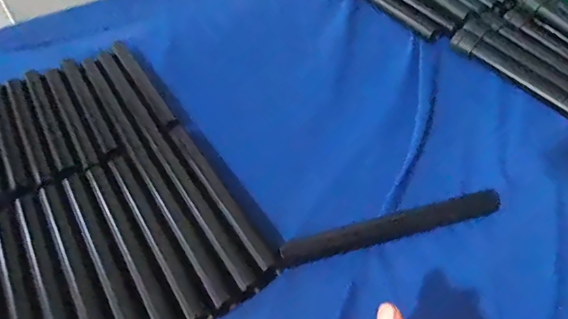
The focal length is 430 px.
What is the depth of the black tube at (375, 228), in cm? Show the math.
Endpoints: (281, 256), (499, 197)
Real span ≈ 22.3 cm
Span in pixels = √((499 − 281)² + (256 − 197)²) = 226 px
Depth = focal length × real span ÷ span in pixels = 430 × 22.3 ÷ 226 = 42.4 cm
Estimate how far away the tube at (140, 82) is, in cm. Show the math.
Endpoints: (116, 42), (169, 121)
Real span ≈ 13.1 cm
Span in pixels = √((169 − 116)² + (121 − 42)²) = 95 px
Depth = focal length × real span ÷ span in pixels = 430 × 13.1 ÷ 95 = 59.3 cm
